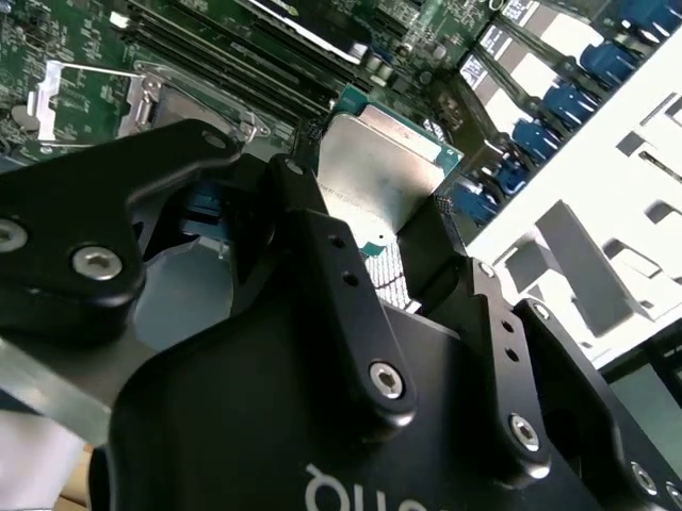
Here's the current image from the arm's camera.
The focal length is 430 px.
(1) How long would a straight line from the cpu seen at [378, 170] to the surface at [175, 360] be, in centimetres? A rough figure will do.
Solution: 10 cm
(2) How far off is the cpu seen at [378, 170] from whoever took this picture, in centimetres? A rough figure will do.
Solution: 15 cm
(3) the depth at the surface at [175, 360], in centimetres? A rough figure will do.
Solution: 6 cm
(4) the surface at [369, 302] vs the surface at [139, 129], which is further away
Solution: the surface at [139, 129]
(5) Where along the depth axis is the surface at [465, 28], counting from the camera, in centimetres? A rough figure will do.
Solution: 27 cm
